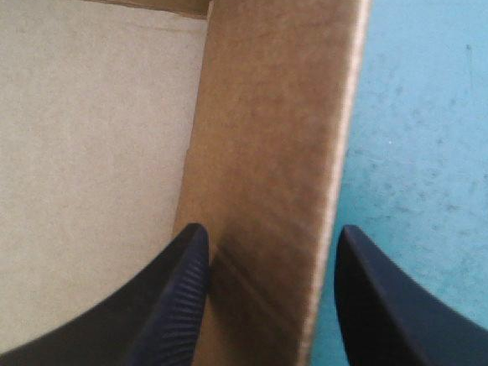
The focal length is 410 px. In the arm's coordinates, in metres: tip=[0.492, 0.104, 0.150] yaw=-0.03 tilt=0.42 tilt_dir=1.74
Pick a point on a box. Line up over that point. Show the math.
Box: pixel (96, 147)
Where the gripper would land: (271, 253)
Error right in the picture ≈ -0.088 m
Error up in the picture ≈ 0.032 m
Picture right, in the arm's axes = (cos(yaw), sin(yaw)) = (cos(-0.03), sin(-0.03)) = (1.000, -0.030)
Picture up, in the arm's axes = (-sin(yaw), cos(yaw)) = (0.030, 1.000)
Move = error right × picture right + error up × picture up = -0.088 × (1.000, -0.030) + 0.032 × (0.030, 1.000) = (-0.087, 0.035) m
New position = tip + move = (0.492, 0.104) + (-0.087, 0.035) = (0.405, 0.139) m
Length of the move = √((-0.087)² + 0.035²) = 0.094 m
Lined up to begin with (within 0.02 m)? 0.094 ≥ 0.02, so no
